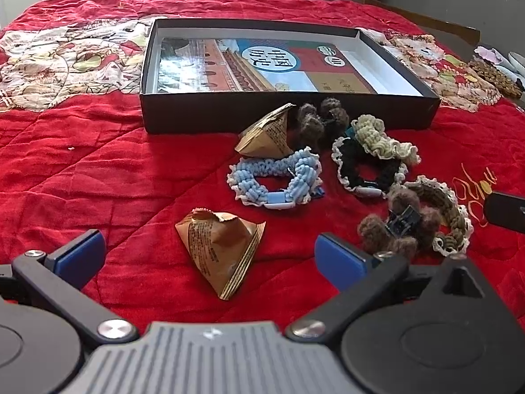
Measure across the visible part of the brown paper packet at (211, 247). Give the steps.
Real span ~ 5.0 cm
Endpoints: (178, 233), (250, 264)
Apparent span = sqrt((250 - 178)**2 + (264 - 233)**2) = 78 px
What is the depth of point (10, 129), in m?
0.296
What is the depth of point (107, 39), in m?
0.477
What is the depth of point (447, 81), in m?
0.446
